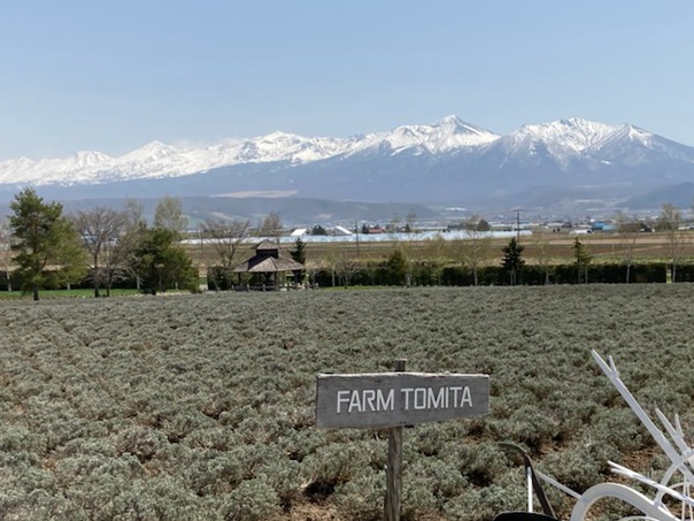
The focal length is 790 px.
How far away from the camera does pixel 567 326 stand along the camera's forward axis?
26266 millimetres

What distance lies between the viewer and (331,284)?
79.7 metres

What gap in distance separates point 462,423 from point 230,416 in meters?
3.90

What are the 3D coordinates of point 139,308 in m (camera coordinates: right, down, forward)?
(-9.18, 2.16, 35.96)

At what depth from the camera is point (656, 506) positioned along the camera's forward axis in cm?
476

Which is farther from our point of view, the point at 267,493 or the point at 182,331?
the point at 182,331

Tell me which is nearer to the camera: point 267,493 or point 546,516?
point 546,516

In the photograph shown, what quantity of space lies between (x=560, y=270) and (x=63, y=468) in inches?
2633

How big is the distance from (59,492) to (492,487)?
4.90 metres

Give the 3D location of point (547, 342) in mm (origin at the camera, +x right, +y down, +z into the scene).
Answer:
(5670, 2309, 21884)

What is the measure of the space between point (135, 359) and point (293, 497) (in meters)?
11.8

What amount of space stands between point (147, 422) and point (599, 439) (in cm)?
734

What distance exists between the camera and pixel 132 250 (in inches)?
2998

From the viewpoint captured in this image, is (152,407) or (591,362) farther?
(591,362)

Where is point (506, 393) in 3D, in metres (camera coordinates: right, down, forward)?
(3.12, 2.61, 15.21)

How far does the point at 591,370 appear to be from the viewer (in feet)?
57.4

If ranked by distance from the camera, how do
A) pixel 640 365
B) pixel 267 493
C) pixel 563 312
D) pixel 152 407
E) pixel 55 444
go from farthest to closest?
pixel 563 312 > pixel 640 365 > pixel 152 407 > pixel 55 444 > pixel 267 493

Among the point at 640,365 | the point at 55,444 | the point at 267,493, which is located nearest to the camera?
the point at 267,493

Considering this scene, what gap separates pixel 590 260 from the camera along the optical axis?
72358 millimetres

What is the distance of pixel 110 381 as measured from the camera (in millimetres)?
17014

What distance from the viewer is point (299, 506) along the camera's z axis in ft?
31.4

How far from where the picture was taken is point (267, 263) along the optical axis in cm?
6502

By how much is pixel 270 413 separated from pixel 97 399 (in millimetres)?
3357
